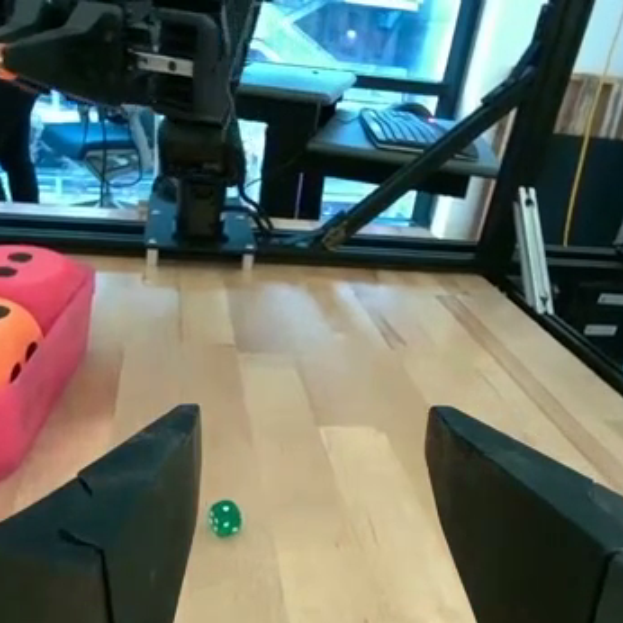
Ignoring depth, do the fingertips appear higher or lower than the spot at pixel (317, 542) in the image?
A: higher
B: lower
A: higher
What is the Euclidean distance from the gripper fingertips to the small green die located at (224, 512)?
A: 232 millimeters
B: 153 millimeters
A: 232 millimeters
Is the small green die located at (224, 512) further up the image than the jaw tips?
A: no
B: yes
A: no
